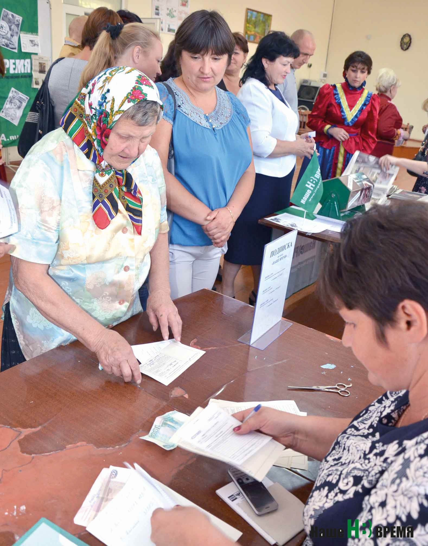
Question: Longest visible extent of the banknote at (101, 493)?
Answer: about 0.14m

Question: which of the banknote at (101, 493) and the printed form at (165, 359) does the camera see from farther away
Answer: the printed form

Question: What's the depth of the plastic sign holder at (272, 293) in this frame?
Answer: about 1.95m

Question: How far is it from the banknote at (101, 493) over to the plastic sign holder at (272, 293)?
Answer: about 0.73m

